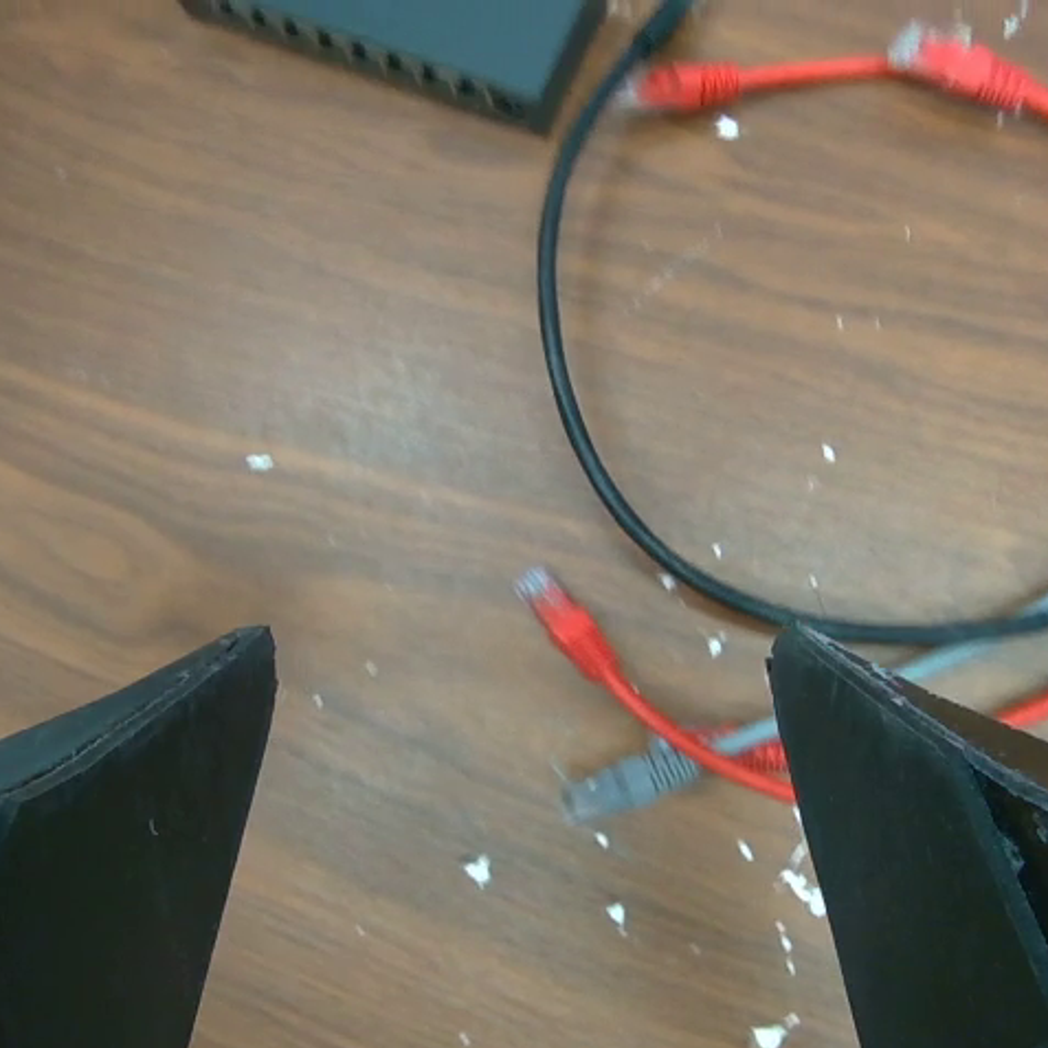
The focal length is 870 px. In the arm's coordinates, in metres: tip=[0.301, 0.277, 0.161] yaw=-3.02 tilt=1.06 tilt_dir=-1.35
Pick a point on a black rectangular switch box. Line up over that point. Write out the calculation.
Black rectangular switch box: pixel (502, 60)
Spot straight below the gripper: (595, 665)
Error right in the image ≈ -0.025 m
Error up in the image ≈ 0.200 m
Image right, in the arm's axes = (cos(yaw), sin(yaw)) = (cos(-3.02), sin(-3.02)) = (-0.993, -0.121)
Image up, in the arm's axes = (-sin(yaw), cos(yaw)) = (0.121, -0.993)
Move = error right · image right + error up · image up = -0.025 · (-0.993, -0.121) + 0.200 · (0.121, -0.993) = (0.049, -0.196) m
New position = tip + move = (0.301, 0.277) + (0.049, -0.196) = (0.350, 0.081) m
Distance to move = √(0.049² + (-0.196)²) = 0.202 m
Lined up already (within 0.02 m)? 0.202 ≥ 0.02, so no
